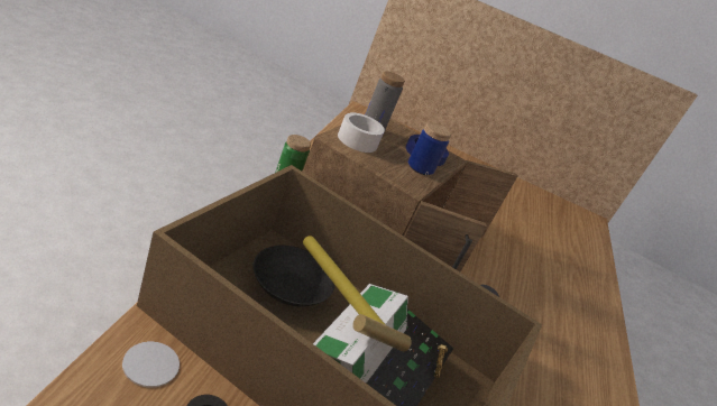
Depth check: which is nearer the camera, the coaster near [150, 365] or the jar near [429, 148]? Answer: the coaster
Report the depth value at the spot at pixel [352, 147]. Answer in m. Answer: ~1.34m
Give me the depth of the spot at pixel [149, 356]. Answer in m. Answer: ~0.96m
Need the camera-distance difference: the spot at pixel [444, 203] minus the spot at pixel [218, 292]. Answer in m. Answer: ~0.65m
